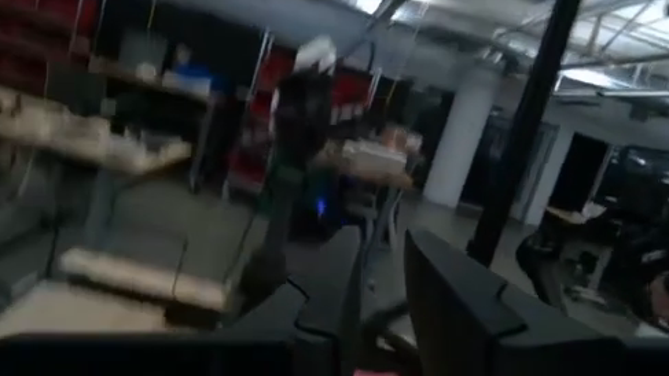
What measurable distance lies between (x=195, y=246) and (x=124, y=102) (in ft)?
6.07

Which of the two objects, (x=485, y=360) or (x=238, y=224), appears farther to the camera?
(x=238, y=224)

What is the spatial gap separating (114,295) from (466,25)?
4.90m

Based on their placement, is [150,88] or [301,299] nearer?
[301,299]

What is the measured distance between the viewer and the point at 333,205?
9.952 ft

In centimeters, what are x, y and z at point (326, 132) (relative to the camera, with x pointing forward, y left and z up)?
(62.6, 1.1, 7.9)

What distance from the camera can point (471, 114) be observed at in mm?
5176

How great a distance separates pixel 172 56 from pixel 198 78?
1.107 ft

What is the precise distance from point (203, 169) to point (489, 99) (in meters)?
3.33

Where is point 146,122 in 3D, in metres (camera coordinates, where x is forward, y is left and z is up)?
(4.373, 1.847, 0.644)

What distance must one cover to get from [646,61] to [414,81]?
250.3 centimetres

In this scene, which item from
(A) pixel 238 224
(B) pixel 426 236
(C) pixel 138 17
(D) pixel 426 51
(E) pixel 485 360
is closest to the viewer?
(E) pixel 485 360

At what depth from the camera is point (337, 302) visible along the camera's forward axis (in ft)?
0.23

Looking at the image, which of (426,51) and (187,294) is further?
(426,51)

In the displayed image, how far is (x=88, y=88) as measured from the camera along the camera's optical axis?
3.10 meters

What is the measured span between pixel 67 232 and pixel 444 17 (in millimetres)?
4180

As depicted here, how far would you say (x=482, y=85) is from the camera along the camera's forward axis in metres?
5.14

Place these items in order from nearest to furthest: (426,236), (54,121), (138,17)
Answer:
(426,236)
(54,121)
(138,17)

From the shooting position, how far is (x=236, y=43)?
449.6cm

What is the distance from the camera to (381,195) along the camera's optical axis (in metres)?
2.87

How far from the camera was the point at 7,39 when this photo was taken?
4100 mm

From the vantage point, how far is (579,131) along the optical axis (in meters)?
5.11

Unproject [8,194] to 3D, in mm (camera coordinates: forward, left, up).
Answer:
(3128, 2275, -42)
